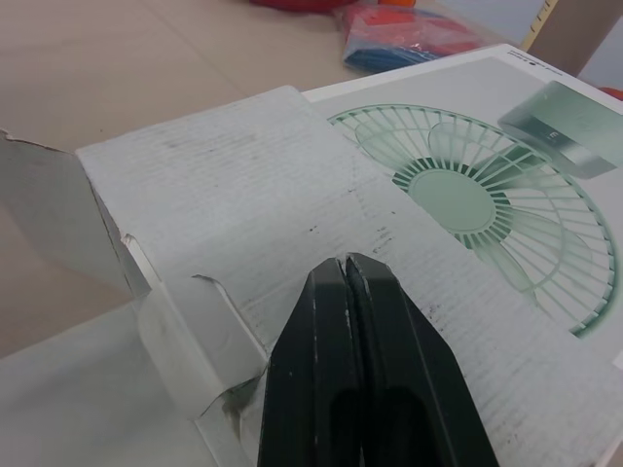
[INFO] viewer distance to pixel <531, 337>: 4.0in.
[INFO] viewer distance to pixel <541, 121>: 6.9in.
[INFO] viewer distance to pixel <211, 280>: 3.9in.
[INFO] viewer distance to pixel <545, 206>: 5.4in.
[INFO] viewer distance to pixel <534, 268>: 4.7in.
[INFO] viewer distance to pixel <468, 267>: 4.5in.
